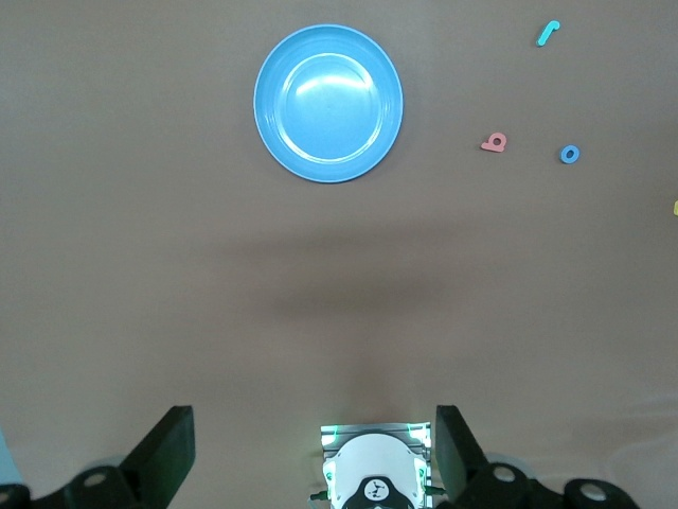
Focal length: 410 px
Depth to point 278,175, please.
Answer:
59.1 cm.
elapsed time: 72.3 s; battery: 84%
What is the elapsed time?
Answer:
72.3 s
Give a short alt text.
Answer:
Blue plate and small colourful pieces below gripper
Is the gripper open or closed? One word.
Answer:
Open
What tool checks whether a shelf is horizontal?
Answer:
A spirit level
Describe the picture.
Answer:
Two dark gripper fingers and a white device appear at the bottom edge, over a plain brownish-grey surface holding a round blue plate and a few small colourful pieces.
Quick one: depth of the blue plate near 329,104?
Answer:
55.7 cm.
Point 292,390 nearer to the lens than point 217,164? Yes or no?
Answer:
No.
